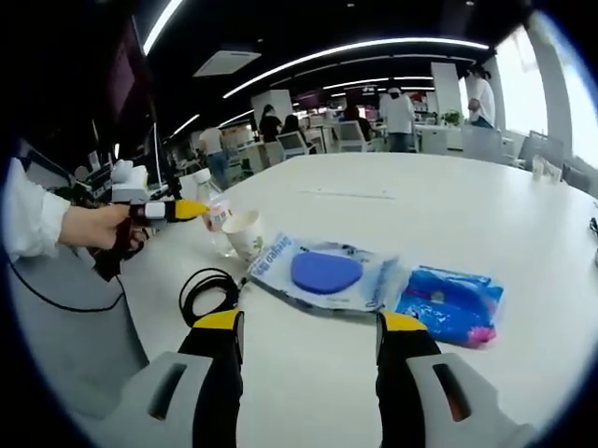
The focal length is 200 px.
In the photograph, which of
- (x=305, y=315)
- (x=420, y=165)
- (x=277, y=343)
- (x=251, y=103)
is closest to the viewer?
(x=277, y=343)

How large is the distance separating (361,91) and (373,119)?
1.806ft

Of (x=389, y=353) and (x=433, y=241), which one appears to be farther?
(x=433, y=241)

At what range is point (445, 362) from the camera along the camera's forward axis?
4.6cm

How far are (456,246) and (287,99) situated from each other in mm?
6532

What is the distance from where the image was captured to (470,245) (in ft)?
0.823

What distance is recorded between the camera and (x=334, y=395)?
133 mm

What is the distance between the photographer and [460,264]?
0.228 meters

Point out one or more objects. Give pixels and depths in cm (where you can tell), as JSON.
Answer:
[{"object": "coiled black cable", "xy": [210, 291]}, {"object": "blue packet", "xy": [450, 303], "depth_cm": 17.2}, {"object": "bottle", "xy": [217, 219], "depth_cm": 33.0}, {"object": "blue disc", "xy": [327, 273], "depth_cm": 27.0}]

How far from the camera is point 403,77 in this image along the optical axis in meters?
3.711

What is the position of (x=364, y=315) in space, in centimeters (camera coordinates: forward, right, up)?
(20.8, 6.7, -10.5)

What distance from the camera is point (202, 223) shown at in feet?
1.860

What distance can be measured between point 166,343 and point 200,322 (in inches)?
9.01

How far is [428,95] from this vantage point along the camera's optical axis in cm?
359.2

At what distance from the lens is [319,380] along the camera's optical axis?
150 millimetres

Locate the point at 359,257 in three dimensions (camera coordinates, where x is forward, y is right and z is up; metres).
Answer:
(0.288, 0.078, -0.046)

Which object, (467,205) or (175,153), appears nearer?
(467,205)

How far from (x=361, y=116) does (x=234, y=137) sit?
3.865 m
